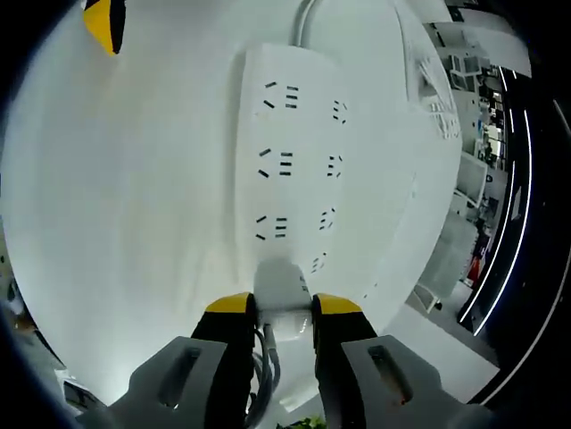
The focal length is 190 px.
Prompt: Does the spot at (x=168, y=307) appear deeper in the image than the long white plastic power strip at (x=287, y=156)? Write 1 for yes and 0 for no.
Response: 1

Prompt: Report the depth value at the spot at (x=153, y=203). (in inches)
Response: It's about 4 inches away.

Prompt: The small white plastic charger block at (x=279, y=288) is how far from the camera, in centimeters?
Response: That's 11 centimeters.

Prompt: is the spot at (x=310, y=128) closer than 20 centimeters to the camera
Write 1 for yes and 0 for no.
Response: 1

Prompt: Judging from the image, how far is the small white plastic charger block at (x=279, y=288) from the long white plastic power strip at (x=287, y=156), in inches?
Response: 3 inches

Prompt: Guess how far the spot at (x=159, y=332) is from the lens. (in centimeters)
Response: I'd estimate 15 centimeters.

